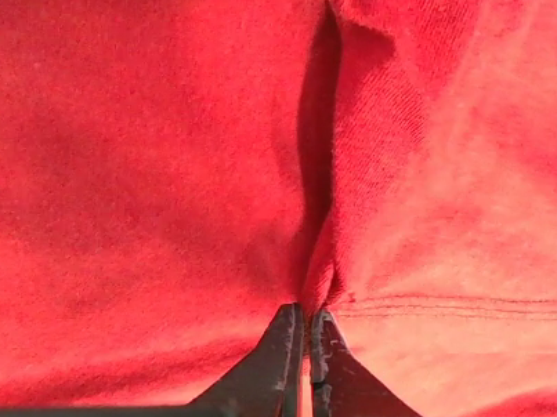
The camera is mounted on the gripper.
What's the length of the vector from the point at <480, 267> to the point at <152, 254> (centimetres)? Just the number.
9.9
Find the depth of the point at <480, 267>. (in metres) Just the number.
0.164
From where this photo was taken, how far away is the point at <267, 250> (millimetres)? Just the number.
141
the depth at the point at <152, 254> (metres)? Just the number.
0.130
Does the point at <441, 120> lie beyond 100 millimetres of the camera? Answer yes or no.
yes
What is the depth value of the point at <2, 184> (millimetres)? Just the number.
112
